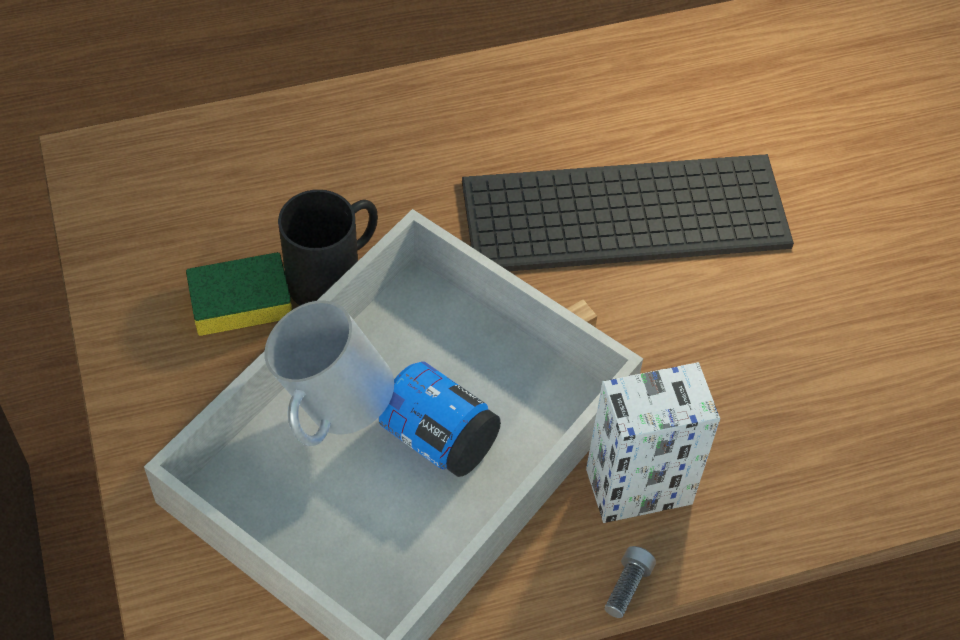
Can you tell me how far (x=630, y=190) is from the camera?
5.555ft

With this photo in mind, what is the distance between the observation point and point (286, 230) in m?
1.574

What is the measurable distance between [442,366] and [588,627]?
32.1 cm

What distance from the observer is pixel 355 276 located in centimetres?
154.5

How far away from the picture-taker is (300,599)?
1375mm

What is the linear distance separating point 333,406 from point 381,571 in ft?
0.551

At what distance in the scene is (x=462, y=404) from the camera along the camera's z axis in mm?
1457

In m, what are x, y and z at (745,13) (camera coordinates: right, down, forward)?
(0.334, -0.386, 1.879)

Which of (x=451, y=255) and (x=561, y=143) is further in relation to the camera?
(x=561, y=143)

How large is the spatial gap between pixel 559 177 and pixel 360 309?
284 mm

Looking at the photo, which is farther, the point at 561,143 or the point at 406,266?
the point at 561,143

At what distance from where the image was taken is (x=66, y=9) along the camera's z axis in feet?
9.437

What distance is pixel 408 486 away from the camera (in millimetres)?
1492

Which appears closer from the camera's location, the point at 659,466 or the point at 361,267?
the point at 659,466

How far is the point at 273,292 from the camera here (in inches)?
62.18

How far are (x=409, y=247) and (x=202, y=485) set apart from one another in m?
0.341

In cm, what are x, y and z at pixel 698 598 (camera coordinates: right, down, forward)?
(21.0, 26.8, 143.7)
